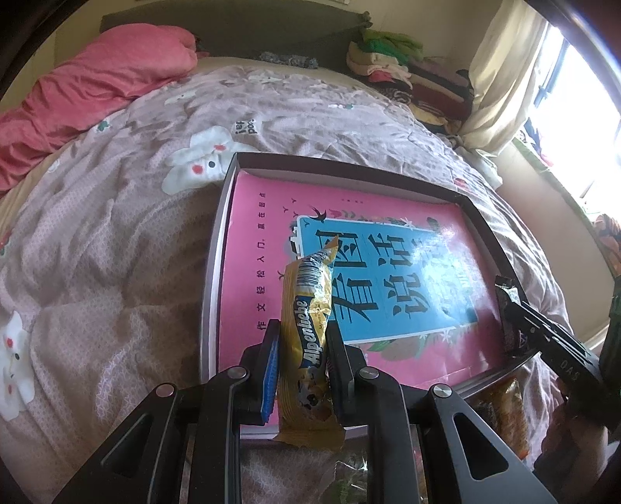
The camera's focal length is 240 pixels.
[INFO] closest between the surface at (242,97) and the surface at (333,217): The surface at (333,217).
[INFO] Euclidean distance the surface at (290,347) to the surface at (337,92): 79.6 cm.
[INFO] range to the surface at (337,92): 61.9 cm.
[INFO] extra depth of the surface at (299,239) over the surface at (290,347): 9.4 cm.
[INFO] the surface at (375,149) z-depth: 37.8 cm.
